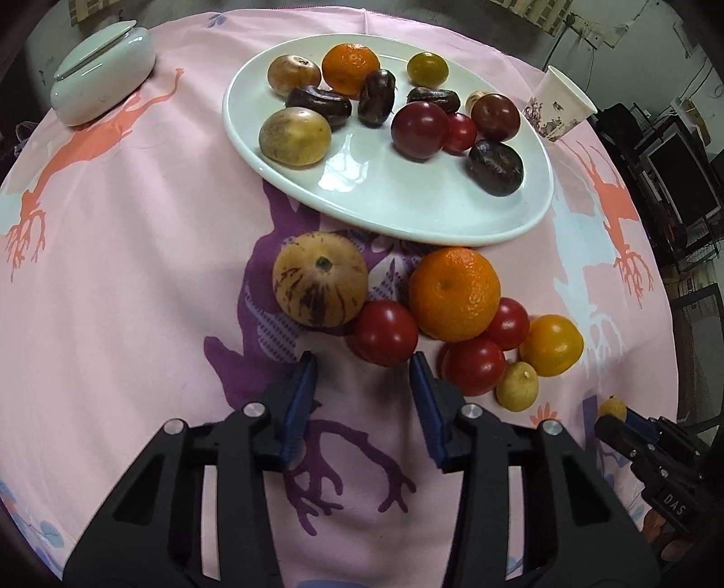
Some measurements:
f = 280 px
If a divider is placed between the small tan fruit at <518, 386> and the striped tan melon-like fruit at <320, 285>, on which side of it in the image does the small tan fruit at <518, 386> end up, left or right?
right
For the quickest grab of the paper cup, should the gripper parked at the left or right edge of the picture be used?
right
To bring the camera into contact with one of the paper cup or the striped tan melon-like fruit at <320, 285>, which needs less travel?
the striped tan melon-like fruit
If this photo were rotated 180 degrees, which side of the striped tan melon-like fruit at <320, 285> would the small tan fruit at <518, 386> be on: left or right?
left
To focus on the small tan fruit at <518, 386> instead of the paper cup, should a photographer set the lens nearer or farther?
nearer
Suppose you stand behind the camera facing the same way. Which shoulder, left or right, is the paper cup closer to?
right
